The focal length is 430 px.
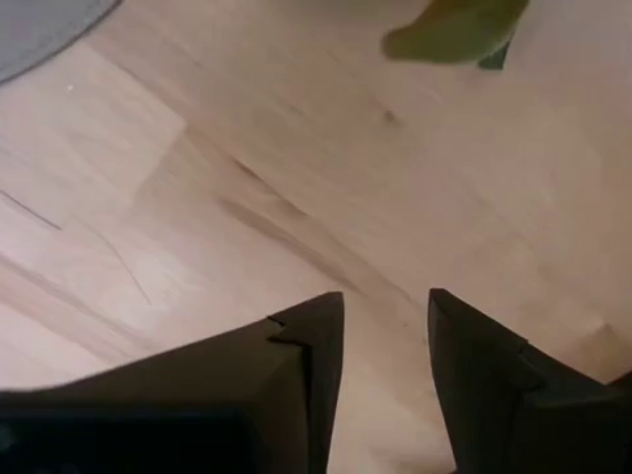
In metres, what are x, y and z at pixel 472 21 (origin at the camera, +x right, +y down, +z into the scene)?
(0.026, -0.036, 0.071)

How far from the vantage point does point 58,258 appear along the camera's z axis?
174mm

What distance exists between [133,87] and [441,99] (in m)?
0.10

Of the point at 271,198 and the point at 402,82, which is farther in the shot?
the point at 271,198

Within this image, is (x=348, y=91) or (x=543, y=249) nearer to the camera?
(x=348, y=91)

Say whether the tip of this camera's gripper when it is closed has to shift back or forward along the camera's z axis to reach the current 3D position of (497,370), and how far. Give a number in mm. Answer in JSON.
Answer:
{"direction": "back", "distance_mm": 42}

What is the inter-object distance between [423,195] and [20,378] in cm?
20.3

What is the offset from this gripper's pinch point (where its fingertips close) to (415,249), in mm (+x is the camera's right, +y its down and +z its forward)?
(19, -14, 50)

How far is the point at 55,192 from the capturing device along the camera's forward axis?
0.16m

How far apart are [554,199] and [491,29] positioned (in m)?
0.09

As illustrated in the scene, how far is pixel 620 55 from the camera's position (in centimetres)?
11.8

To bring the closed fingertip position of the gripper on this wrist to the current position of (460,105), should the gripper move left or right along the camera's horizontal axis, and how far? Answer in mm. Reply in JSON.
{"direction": "right", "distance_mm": 27}

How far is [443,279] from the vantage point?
16.3 centimetres

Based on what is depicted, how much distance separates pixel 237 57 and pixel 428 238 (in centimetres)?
8.8

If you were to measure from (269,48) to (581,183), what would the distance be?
0.366 ft

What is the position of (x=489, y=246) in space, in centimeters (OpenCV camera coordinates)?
(6.4, 0.4, 15.5)

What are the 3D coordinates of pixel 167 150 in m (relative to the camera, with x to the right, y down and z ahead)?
(-0.050, -0.029, 0.149)

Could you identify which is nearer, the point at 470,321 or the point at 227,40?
the point at 470,321

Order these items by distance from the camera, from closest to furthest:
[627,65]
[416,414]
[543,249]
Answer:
[627,65] < [543,249] < [416,414]

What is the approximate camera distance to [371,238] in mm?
158

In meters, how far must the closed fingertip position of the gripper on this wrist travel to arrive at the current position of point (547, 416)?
0.06

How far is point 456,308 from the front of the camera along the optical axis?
0.09m

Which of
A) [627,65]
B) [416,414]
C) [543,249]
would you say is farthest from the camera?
[416,414]

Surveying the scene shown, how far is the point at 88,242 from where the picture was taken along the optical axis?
16.9cm

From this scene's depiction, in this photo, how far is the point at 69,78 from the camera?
140 millimetres

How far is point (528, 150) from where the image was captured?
0.14 m

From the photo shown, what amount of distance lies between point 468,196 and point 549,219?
0.104 ft
